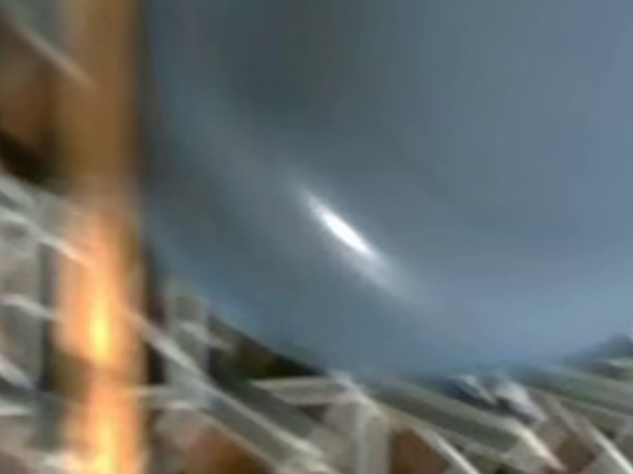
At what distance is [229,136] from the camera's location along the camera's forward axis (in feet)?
0.595

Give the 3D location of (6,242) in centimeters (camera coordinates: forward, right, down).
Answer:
(23.3, -8.8, 0.1)

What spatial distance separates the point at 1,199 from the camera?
0.765ft

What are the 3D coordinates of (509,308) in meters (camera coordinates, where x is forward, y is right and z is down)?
(0.204, 0.041, 0.016)

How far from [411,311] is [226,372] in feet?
0.265

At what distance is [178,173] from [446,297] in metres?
0.065

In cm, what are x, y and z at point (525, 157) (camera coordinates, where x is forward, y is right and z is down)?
(19.9, 4.3, -1.7)

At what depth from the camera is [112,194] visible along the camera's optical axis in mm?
179

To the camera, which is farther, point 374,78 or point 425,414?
point 425,414

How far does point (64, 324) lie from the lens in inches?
9.40

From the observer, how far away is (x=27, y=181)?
241 mm

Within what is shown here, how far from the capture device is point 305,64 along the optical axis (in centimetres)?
18.1

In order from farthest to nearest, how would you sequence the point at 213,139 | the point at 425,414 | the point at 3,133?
1. the point at 425,414
2. the point at 3,133
3. the point at 213,139

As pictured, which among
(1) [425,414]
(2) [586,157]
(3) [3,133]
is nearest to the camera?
(2) [586,157]

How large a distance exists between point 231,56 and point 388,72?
0.033 m

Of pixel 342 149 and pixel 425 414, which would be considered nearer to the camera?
pixel 342 149

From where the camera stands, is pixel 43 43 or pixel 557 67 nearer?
pixel 557 67

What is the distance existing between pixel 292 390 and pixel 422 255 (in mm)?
93

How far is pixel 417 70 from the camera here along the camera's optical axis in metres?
0.188

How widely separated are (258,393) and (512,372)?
0.262 feet

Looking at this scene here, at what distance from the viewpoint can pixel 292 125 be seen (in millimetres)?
182

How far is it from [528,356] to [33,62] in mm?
154

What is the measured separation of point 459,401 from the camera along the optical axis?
10.93 inches
